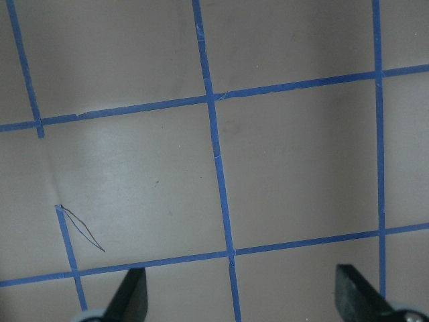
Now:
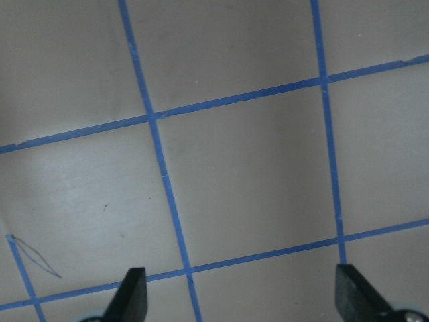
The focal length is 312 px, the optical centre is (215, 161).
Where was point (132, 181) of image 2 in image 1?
[185, 159]
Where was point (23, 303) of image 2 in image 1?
[64, 275]
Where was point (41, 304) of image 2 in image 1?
[81, 278]
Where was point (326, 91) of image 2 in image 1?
[379, 85]
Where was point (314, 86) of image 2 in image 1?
[368, 79]
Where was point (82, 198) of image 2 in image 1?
[135, 173]
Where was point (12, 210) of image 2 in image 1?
[65, 180]
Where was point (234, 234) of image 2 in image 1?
[279, 219]
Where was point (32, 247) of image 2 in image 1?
[80, 219]
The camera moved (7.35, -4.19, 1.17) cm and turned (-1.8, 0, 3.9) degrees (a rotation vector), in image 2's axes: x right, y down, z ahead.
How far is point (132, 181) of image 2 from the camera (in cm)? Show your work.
In image 1: (185, 159)
Lens distortion: small
Corrected for the turn = (185, 159) rotated by (1.8, 0, -3.9) degrees = (185, 151)
Disparity in x = 185 - 132 = 53 px
Pixels from centre = 185 - 215 = -30 px
Depth = (focal length * move right - pixels from centre * move ahead) / disparity = (312 * 7.35 - (-30) * 1.17) / 53 = (2293.2 - (-35.1)) / 53 = 2328.3 / 53 = 43.9 cm
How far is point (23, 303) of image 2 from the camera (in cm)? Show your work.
In image 1: (64, 275)
Lens distortion: small
Corrected for the turn = (64, 275) rotated by (1.8, 0, -3.9) degrees = (73, 274)
Disparity in x = 73 - 23 = 50 px
Pixels from centre = 73 - 215 = -142 px
Depth = (focal length * move right - pixels from centre * move ahead) / disparity = (312 * 7.35 - (-142) * 1.17) / 50 = (2293.2 - (-166.14)) / 50 = 2459.34 / 50 = 49.2 cm
